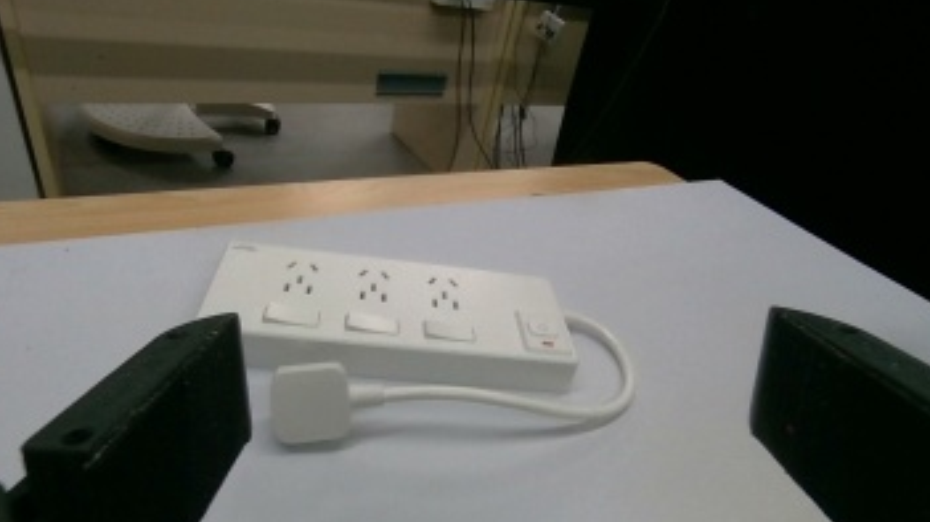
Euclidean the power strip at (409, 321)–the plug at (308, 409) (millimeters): 84
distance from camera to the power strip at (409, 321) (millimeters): 329
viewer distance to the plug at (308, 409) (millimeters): 269
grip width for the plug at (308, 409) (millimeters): 36
